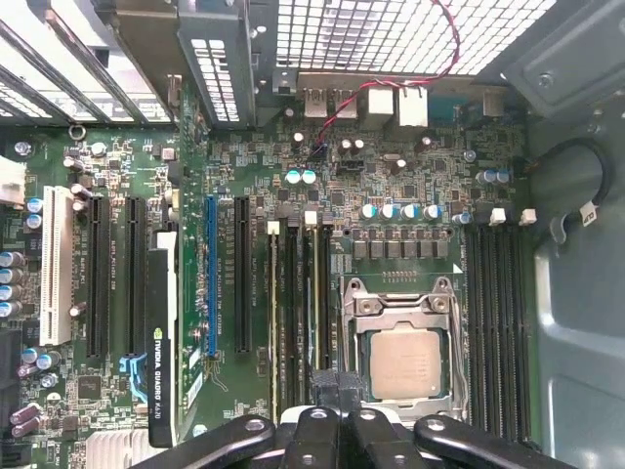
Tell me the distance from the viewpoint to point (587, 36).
Roughly 158 mm

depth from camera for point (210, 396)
Roughly 225 mm

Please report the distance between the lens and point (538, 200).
Roughly 248 mm

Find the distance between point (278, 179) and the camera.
Roughly 236 mm

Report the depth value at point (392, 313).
Roughly 233 mm

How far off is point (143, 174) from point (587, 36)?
Roughly 229 mm

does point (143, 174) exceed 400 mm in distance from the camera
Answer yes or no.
No

